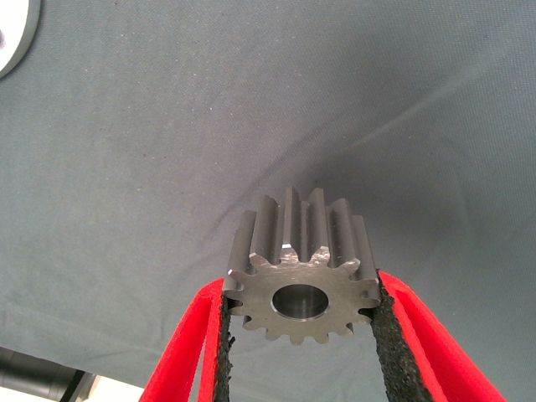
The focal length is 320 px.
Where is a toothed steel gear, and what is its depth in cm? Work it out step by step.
Position in the image: (302, 280)
Edges: (223, 286), (369, 249)
Span in the image = √((369 − 223)² + (286 − 249)²) = 151 px
True span ≈ 4.0 cm
Distance from the camera = focal length × true span ÷ span in the image = 320 × 4.0 ÷ 151 = 8.5 cm
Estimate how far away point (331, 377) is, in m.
0.269
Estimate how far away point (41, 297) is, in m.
0.238
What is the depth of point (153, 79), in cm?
15.4
